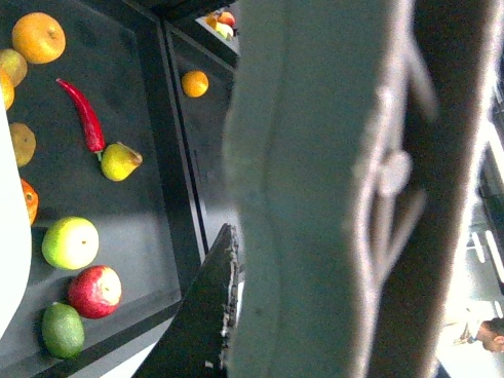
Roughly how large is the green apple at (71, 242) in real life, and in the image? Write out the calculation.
Actual size ≈ 8.1 cm
Opposite edges: (43, 238), (98, 247)
Size in pixels = √((98 − 43)² + (247 − 238)²) = 56 px
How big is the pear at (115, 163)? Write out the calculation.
Actual size ≈ 7.2 cm
Opposite edges: (104, 175), (131, 148)
Size in pixels = √((131 − 104)² + (175 − 148)²) = 38 px
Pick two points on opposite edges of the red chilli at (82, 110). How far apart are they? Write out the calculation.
Actual size ≈ 14.0 cm
Opposite edges: (69, 82), (101, 151)
Size in pixels = √((101 − 69)² + (151 − 82)²) = 76 px
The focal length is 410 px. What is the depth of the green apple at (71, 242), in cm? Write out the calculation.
Distance from the camera = focal length × actual size ÷ size in pixels = 410 × 8.1 ÷ 56 = 59.3 cm
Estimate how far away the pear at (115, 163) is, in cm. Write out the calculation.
Distance from the camera = focal length × actual size ÷ size in pixels = 410 × 7.2 ÷ 38 = 77.7 cm
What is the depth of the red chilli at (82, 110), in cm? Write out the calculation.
Distance from the camera = focal length × actual size ÷ size in pixels = 410 × 14.0 ÷ 76 = 75.5 cm
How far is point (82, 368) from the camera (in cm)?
58.1
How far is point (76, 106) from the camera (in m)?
0.771
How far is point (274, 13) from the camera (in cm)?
7.5
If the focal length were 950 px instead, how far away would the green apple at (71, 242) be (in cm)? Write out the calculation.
Distance from the camera = focal length × actual size ÷ size in pixels = 950 × 8.1 ÷ 56 = 137.4 cm
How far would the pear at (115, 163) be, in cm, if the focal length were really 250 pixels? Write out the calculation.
Distance from the camera = focal length × actual size ÷ size in pixels = 250 × 7.2 ÷ 38 = 47.4 cm
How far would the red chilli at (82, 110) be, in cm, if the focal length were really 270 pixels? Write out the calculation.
Distance from the camera = focal length × actual size ÷ size in pixels = 270 × 14.0 ÷ 76 = 49.7 cm
